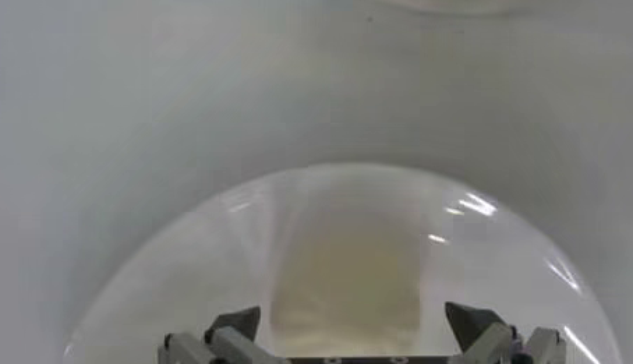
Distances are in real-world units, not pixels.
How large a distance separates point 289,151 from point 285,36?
63 mm

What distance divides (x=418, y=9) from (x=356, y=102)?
64 millimetres

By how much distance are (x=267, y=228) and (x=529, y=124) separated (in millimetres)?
163

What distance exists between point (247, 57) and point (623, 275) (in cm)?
25.5

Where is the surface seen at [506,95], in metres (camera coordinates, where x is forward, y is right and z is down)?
(0.265, 0.111, -0.050)

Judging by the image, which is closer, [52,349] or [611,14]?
[52,349]

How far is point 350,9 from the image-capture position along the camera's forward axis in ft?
0.86

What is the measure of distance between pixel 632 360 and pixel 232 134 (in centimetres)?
27.3

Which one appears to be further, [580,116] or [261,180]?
[580,116]

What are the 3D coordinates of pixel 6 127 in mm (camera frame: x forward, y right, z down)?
(250, -165, -29)

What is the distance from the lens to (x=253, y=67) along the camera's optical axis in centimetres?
25.9

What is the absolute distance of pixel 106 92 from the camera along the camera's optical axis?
25.4 cm

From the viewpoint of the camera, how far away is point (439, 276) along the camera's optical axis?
0.25 metres

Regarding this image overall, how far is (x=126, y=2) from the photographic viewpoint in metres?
0.26

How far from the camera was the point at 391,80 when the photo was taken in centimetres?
26.3

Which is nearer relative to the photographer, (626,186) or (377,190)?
(377,190)

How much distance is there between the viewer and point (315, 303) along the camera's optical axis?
245mm

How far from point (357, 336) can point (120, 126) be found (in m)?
0.17

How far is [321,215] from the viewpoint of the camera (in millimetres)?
236

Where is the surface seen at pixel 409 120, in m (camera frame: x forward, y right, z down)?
(0.262, 0.053, -0.035)

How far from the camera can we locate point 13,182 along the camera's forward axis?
0.25 metres
